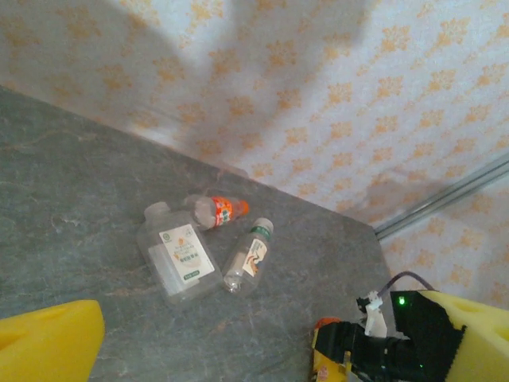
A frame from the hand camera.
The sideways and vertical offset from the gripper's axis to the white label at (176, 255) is 12 centimeters to the left and 22 centimeters down.
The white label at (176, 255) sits 47 centimeters from the camera.
